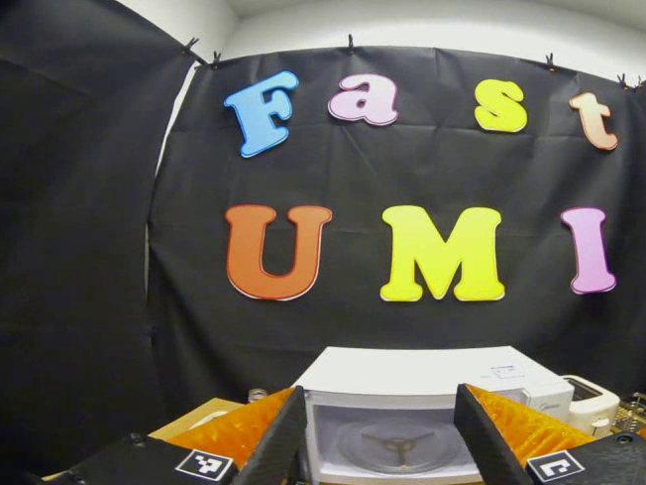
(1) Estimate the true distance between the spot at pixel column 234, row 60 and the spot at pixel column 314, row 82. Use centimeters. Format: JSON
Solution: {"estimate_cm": 38.0}
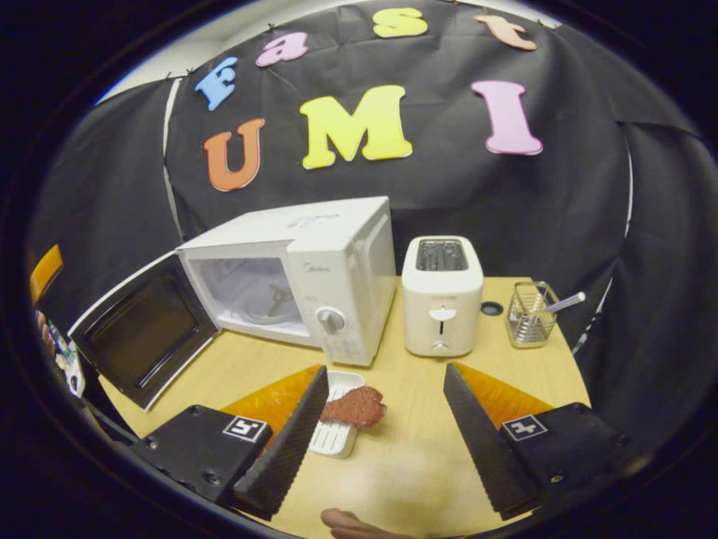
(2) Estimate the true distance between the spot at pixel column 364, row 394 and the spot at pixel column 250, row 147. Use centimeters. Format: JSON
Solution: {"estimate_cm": 87.7}
